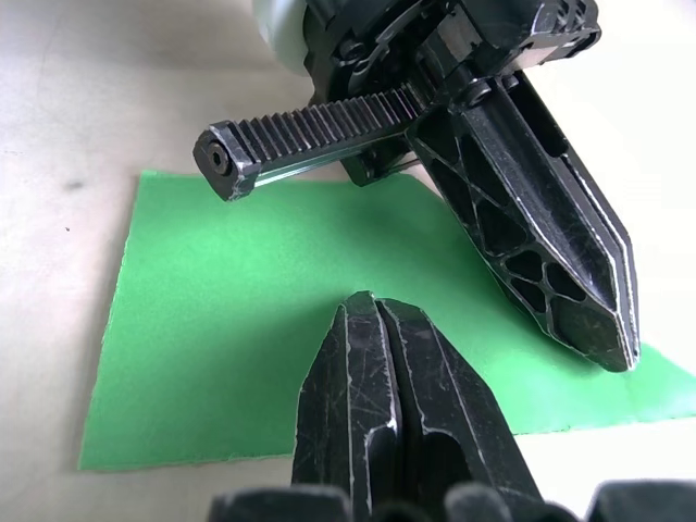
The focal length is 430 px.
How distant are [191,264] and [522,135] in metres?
0.081

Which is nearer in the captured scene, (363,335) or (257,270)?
(363,335)

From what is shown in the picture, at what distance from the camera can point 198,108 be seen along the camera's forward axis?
12.4 cm

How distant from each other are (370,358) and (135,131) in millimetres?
94

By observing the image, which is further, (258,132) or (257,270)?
(257,270)

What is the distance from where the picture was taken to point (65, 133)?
113 mm

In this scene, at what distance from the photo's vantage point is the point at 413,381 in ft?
0.210

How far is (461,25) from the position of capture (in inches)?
3.42

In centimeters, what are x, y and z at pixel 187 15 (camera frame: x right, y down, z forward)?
(-5.4, -8.1, 14.1)

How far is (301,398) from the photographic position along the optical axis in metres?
0.072

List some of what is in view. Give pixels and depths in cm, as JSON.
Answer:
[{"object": "paper", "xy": [219, 315], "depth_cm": 9.6}]

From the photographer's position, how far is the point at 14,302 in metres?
0.089

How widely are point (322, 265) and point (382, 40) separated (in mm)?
54

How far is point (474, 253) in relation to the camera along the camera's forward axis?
0.119 m

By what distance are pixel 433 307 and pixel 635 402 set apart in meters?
0.056

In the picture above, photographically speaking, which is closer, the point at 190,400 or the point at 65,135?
the point at 190,400

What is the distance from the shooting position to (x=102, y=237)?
0.329ft

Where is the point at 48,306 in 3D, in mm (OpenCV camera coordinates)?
(-64, 10, 90)
